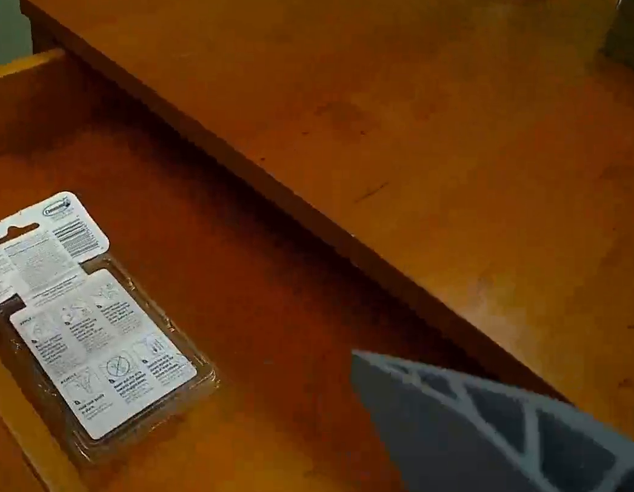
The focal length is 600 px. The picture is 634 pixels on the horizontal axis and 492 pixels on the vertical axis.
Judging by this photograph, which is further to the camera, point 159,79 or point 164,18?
point 164,18

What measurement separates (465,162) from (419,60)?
0.129 meters

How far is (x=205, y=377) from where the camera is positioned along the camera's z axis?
0.326 meters

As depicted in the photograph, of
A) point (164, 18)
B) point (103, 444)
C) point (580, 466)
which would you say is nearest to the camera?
point (580, 466)

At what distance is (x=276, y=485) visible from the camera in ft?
1.048

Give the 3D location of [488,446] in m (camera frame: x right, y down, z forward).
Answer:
(0.022, 0.025, 0.079)

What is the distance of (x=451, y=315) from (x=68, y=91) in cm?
34.5

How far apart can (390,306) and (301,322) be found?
0.217 feet

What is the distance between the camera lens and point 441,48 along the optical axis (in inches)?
19.66

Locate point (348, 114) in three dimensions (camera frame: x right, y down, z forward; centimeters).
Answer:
(2.3, -8.6, 39.9)

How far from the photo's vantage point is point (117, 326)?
0.325 m

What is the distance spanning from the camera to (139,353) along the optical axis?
31.7cm

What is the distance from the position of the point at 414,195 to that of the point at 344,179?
40 mm

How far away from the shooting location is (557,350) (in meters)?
0.295

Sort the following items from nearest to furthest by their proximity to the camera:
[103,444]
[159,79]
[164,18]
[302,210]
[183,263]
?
1. [103,444]
2. [302,210]
3. [159,79]
4. [183,263]
5. [164,18]

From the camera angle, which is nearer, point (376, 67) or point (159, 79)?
point (159, 79)

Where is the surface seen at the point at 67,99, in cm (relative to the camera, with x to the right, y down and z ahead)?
(-20.2, -12.3, 45.7)

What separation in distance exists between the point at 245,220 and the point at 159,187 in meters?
0.074

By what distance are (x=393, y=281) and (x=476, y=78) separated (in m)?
0.231

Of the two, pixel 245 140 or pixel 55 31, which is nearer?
pixel 245 140

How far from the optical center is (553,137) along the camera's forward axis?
0.433 m

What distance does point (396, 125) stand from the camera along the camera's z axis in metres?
0.402

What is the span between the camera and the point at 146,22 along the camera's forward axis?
44.0 centimetres
